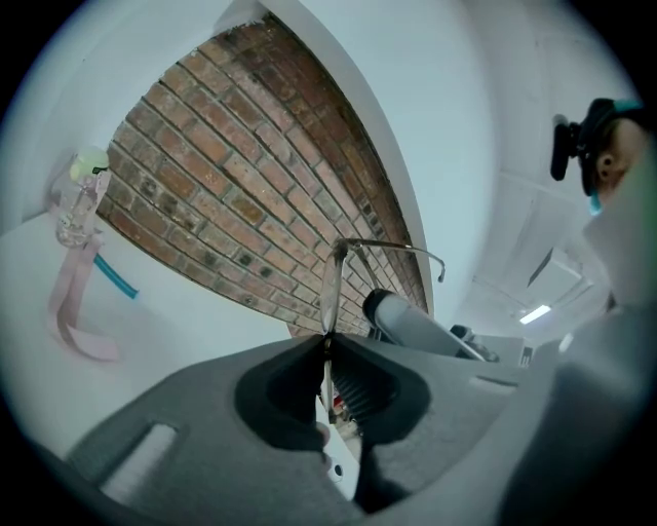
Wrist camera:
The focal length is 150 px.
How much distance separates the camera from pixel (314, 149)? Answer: 39.3 centimetres
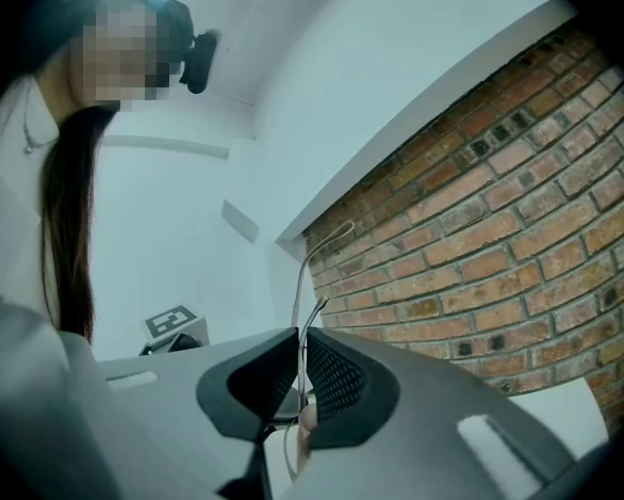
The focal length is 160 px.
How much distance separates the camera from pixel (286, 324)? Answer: 63.3 centimetres
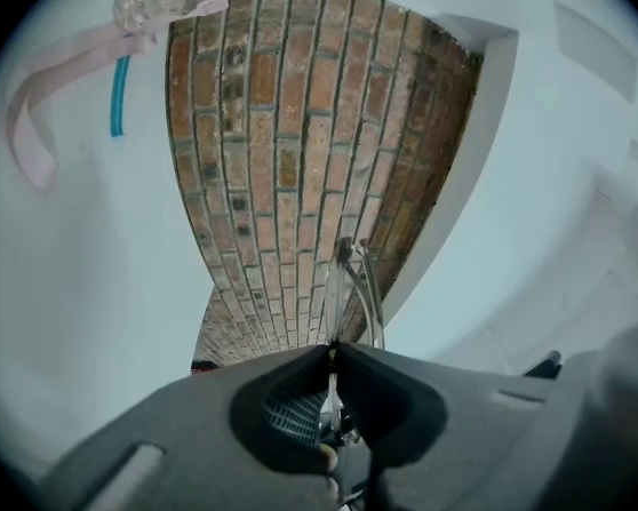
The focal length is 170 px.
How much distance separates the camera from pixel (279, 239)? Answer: 50.0 centimetres
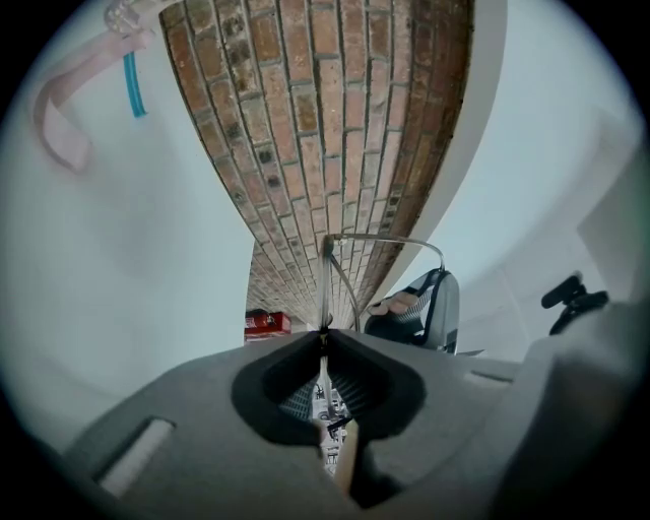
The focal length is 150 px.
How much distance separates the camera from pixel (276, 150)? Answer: 34.1 centimetres
